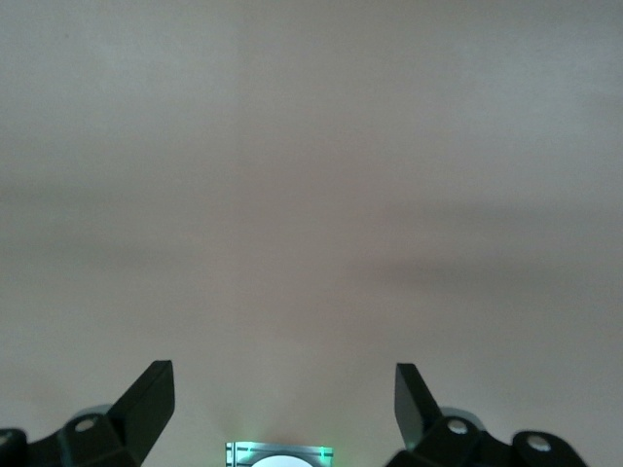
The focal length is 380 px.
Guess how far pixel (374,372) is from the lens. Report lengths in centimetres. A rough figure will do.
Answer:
~63 centimetres
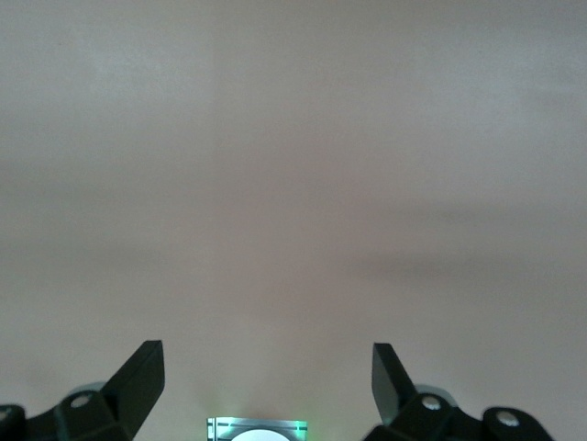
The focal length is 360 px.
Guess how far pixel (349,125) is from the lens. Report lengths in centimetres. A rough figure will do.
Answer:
~54 centimetres
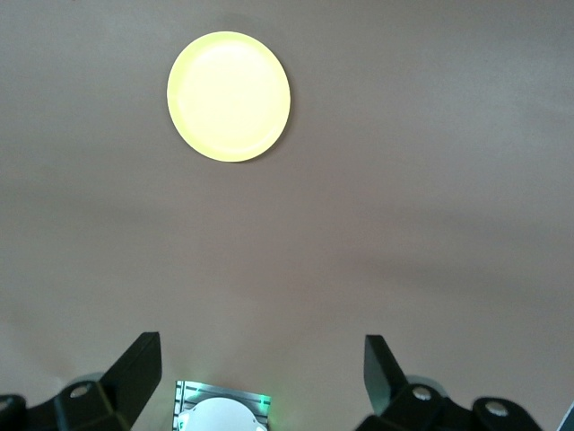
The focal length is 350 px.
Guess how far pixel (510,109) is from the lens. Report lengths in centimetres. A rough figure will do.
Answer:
~51 centimetres
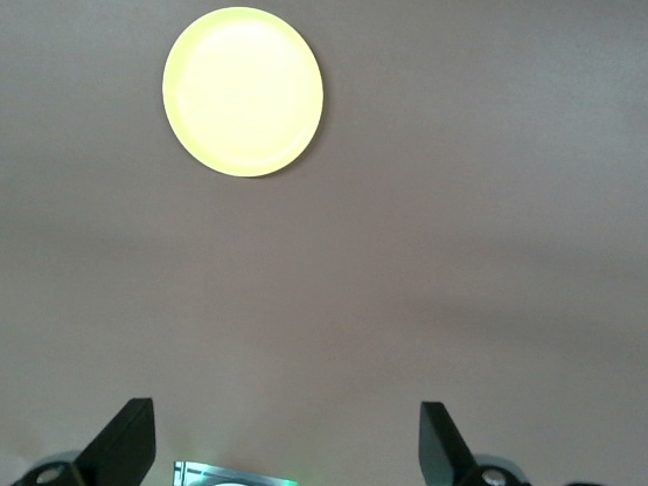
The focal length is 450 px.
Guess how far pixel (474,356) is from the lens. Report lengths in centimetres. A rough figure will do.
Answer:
~62 centimetres
